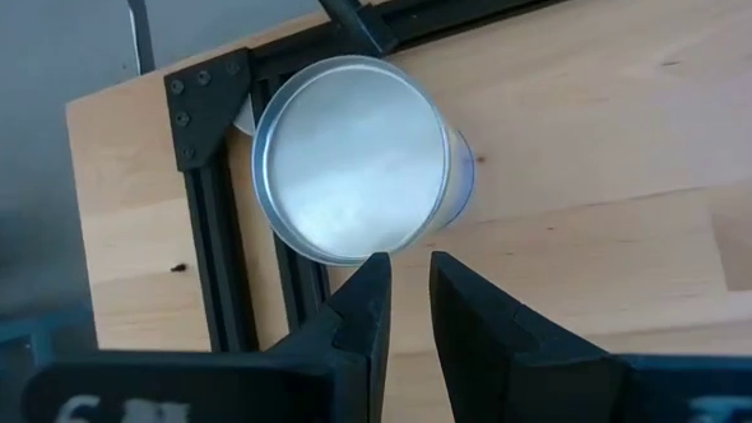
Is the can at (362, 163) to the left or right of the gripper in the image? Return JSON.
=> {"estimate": "left"}
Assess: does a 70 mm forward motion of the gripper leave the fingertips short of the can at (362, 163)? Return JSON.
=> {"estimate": false}
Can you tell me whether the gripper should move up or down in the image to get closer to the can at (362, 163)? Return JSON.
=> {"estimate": "up"}
